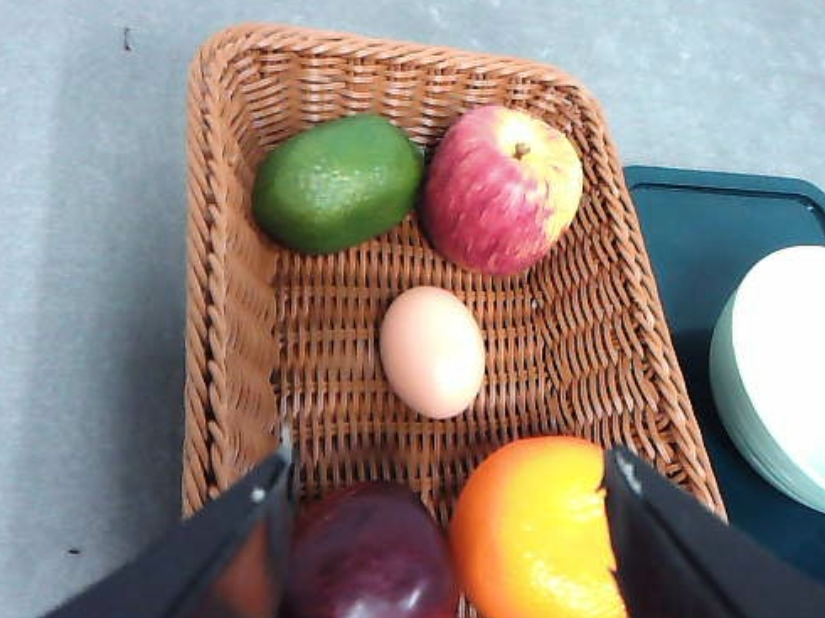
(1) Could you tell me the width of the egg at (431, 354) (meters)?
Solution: About 0.044 meters.
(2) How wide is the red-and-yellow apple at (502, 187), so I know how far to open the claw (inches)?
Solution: Best guess: 2.7 inches.
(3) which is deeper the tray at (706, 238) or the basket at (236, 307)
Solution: The tray, it's more distant.
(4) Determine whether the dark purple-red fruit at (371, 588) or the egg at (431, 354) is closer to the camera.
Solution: The dark purple-red fruit.
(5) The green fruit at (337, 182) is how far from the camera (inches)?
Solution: That's 12.5 inches.
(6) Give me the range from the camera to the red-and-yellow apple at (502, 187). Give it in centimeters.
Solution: Depth: 32.4 centimeters.
